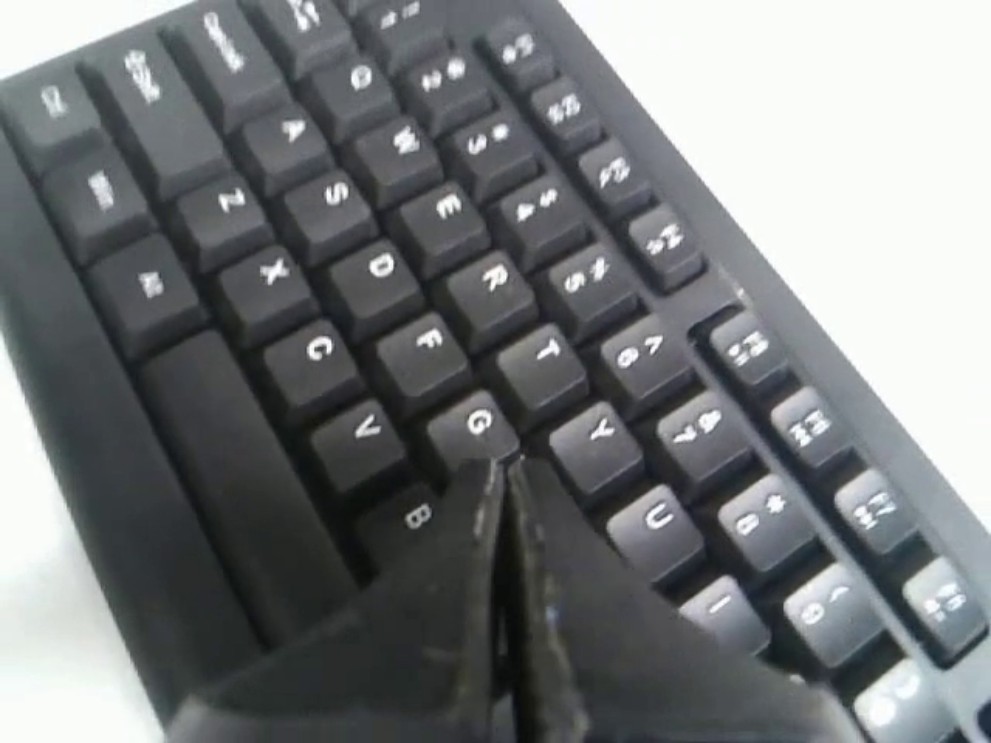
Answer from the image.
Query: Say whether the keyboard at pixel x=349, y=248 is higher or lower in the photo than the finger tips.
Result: higher
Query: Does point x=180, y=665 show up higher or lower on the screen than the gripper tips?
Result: lower
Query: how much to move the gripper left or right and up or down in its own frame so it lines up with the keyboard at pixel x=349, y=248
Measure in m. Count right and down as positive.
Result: [-0.03, -0.04]
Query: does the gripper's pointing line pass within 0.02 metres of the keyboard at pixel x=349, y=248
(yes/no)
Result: no
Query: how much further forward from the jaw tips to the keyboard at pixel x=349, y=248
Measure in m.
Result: 0.05
